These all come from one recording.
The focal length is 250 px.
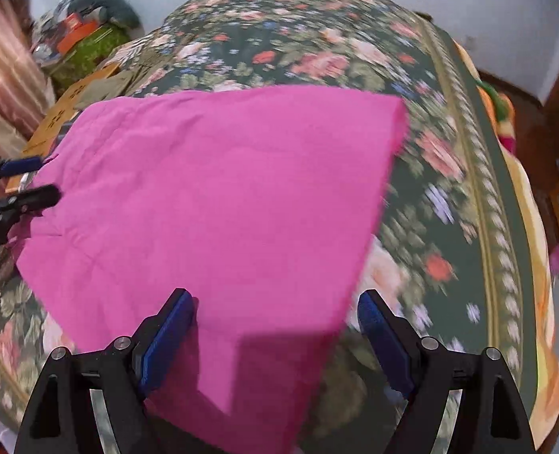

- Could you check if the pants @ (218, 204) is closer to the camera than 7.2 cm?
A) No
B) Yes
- A)
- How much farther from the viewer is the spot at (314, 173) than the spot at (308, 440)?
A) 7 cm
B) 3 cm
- A)
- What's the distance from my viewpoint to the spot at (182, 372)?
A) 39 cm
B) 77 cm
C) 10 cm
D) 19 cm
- C)
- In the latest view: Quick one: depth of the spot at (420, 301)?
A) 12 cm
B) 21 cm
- A)
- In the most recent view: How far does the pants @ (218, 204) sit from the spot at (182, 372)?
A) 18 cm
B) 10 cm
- B)
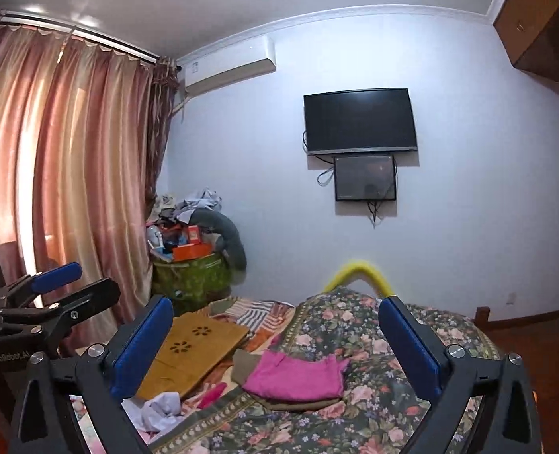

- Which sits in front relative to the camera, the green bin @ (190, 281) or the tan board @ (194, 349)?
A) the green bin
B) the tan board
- B)
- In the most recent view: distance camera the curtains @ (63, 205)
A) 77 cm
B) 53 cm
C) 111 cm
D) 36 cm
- C)
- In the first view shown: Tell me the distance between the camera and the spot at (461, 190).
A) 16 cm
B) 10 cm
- A)
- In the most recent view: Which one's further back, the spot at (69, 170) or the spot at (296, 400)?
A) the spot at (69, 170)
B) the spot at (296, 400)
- A)
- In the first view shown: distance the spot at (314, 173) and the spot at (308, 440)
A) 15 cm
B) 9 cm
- A)
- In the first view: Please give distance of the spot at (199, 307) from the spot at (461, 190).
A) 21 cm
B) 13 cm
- A)
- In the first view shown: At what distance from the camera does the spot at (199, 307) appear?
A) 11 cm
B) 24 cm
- A)
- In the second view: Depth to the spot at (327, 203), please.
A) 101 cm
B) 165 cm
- B)
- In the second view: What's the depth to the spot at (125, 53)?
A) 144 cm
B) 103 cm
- A)
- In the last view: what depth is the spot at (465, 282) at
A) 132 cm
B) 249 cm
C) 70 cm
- A)
